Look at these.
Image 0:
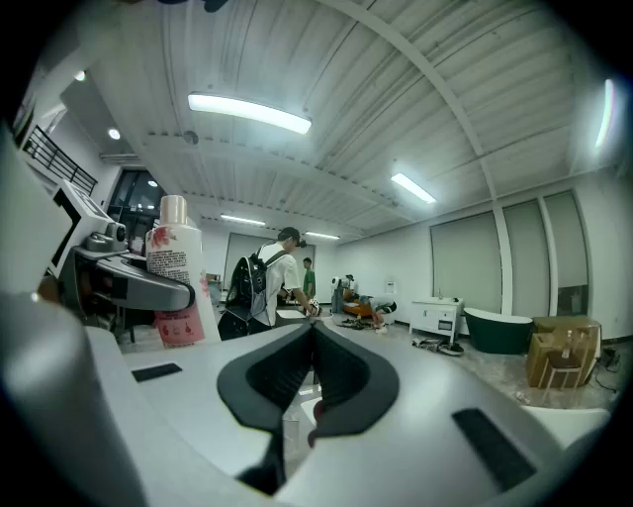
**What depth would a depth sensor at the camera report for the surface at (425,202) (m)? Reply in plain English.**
The scene depth at the surface at (425,202) is 2.77 m.

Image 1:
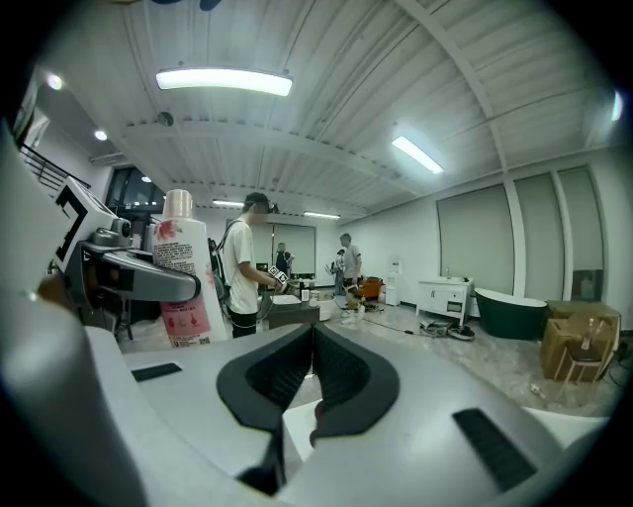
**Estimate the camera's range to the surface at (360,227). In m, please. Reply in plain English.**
The surface at (360,227) appears at a camera distance of 5.05 m.

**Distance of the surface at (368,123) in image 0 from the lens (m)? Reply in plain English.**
Relative to the camera, the surface at (368,123) in image 0 sits at a depth of 1.32 m.

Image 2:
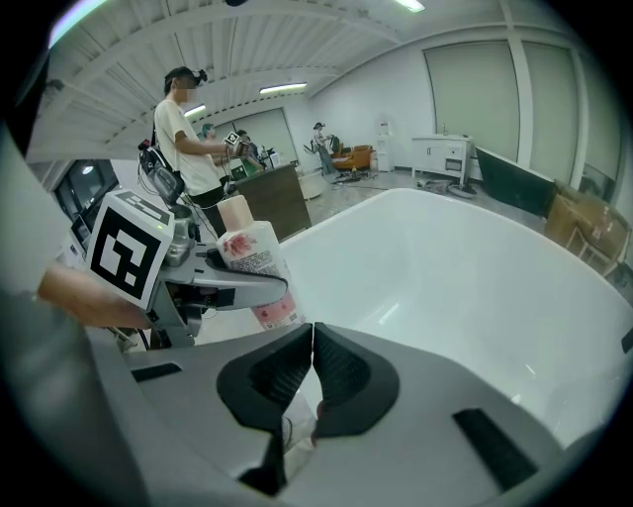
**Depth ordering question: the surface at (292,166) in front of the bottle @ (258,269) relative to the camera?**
No.

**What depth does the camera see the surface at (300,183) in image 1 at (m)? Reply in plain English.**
The distance from the camera to the surface at (300,183) in image 1 is 3.16 m.

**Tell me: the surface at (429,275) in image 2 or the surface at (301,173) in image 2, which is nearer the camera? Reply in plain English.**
The surface at (429,275) in image 2 and the surface at (301,173) in image 2 differ in depth, and the closer of them is the surface at (429,275) in image 2.

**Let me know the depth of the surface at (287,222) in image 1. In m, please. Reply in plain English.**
The camera is separated from the surface at (287,222) in image 1 by 5.28 m.

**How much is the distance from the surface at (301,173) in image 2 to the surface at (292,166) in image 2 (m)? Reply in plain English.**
Straight-line distance, the surface at (301,173) in image 2 to the surface at (292,166) in image 2: 1.58 m.

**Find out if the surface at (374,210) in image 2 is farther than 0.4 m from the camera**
Yes.

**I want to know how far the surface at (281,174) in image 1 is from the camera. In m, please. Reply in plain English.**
The depth of the surface at (281,174) in image 1 is 2.77 m.

